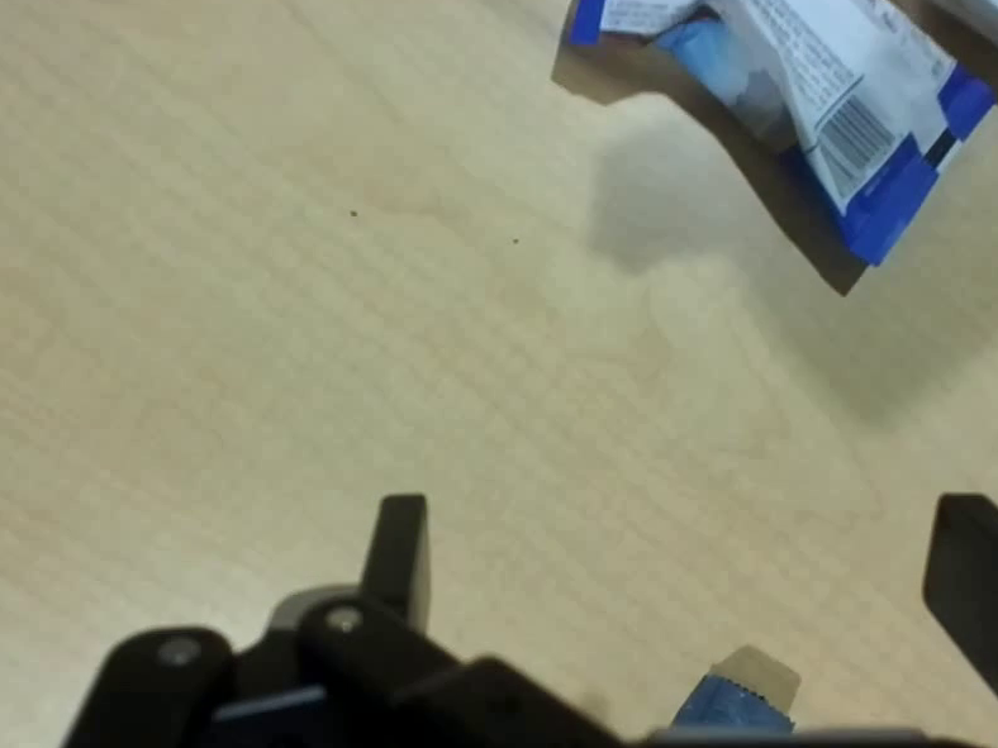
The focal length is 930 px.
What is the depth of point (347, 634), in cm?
11.2
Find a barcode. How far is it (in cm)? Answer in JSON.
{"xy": [856, 139], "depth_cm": 28.0}
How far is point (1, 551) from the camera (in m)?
0.30
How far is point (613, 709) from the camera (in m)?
0.31
